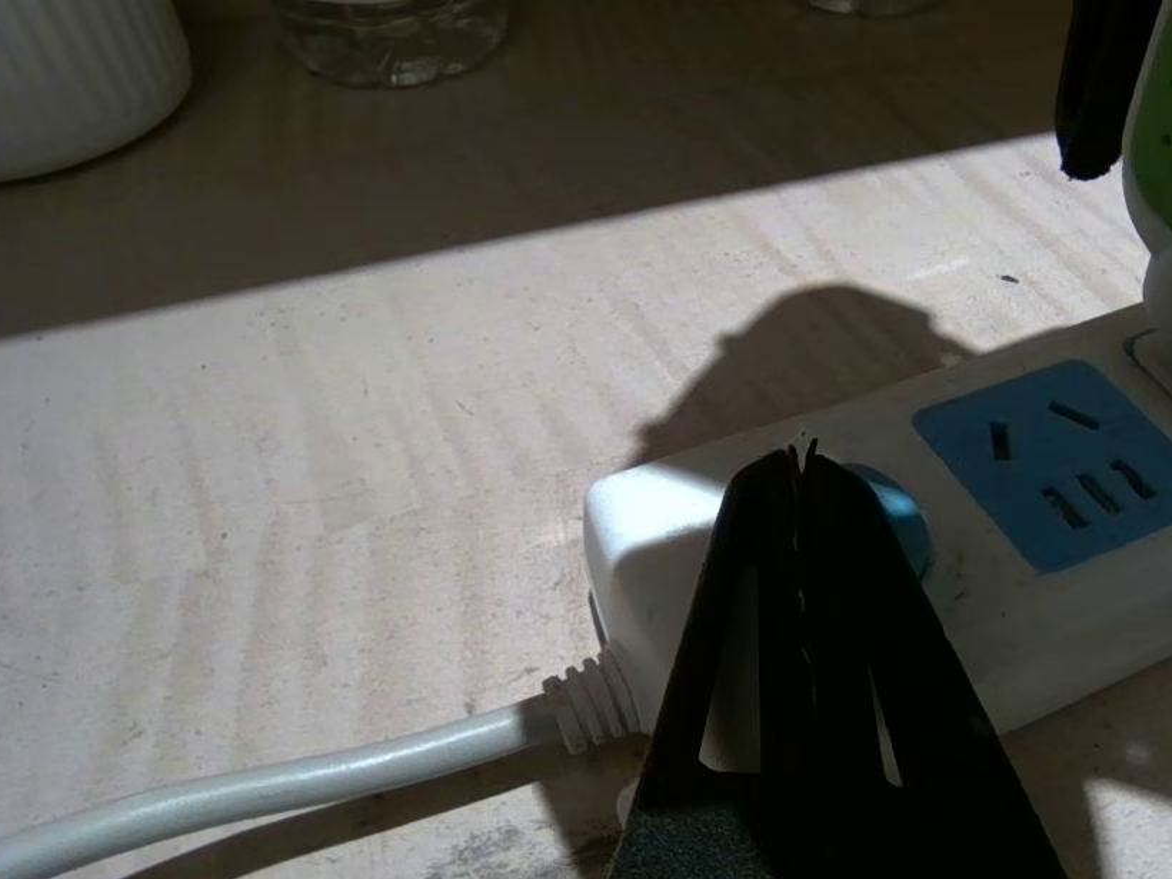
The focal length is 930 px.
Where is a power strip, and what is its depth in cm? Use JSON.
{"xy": [1124, 540], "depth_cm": 12.4}
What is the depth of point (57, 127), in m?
0.211
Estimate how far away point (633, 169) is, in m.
0.219
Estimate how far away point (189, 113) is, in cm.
23.1
